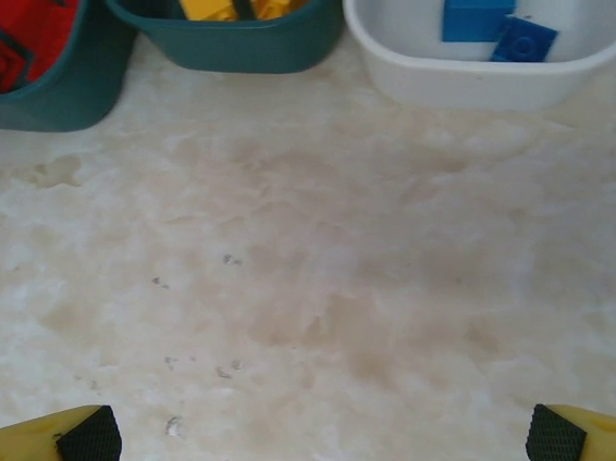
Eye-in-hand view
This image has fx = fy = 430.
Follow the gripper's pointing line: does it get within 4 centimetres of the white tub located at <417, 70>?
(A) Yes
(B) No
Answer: (B)
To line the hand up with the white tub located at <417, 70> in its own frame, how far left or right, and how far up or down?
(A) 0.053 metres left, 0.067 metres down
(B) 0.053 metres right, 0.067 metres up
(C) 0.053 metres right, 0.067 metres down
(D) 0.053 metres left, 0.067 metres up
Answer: (B)
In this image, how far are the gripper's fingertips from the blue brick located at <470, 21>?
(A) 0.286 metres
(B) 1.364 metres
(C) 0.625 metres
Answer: (A)
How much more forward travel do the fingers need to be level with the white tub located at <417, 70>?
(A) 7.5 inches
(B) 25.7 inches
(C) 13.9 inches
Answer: (A)
